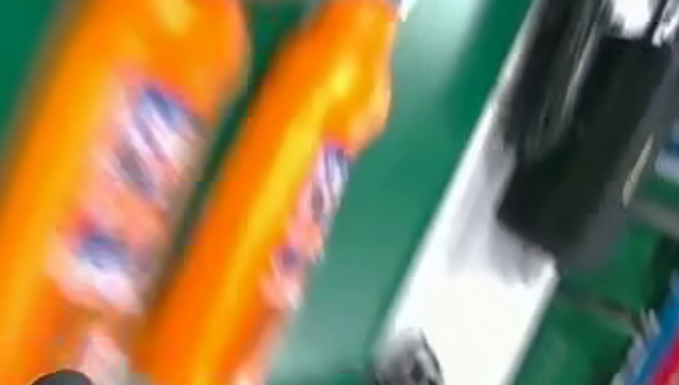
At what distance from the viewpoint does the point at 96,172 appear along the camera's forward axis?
0.358m

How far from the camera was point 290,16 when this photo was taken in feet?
1.726

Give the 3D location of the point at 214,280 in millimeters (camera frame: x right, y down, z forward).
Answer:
(-70, 49, 474)

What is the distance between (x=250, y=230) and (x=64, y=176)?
0.145 meters

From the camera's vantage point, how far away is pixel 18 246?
1.145ft

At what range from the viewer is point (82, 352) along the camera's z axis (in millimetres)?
379

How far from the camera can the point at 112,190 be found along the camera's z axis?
368 mm

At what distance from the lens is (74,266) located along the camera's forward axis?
36.2 centimetres

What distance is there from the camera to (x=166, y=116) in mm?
383

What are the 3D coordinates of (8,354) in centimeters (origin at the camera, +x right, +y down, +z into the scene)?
(-14.2, 6.9, 35.0)

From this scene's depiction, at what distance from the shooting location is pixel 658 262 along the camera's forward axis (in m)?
2.403

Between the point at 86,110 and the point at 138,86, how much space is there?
0.026 metres

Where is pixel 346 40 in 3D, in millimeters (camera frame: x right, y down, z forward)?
(2, -87, 506)

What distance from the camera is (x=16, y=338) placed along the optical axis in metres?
0.350
